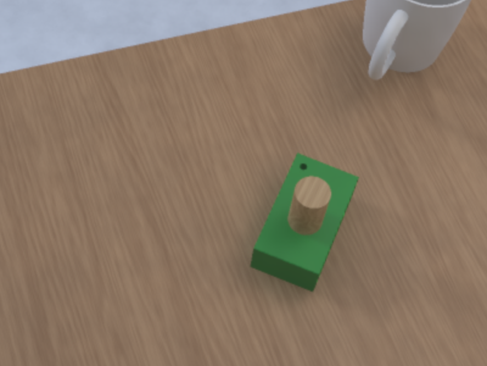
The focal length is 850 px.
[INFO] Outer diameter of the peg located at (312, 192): 0.022 meters
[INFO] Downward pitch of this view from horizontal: 59°
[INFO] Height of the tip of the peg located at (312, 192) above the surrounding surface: 0.035 meters
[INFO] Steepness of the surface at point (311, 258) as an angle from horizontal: 0°
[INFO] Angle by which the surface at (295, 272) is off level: 89°
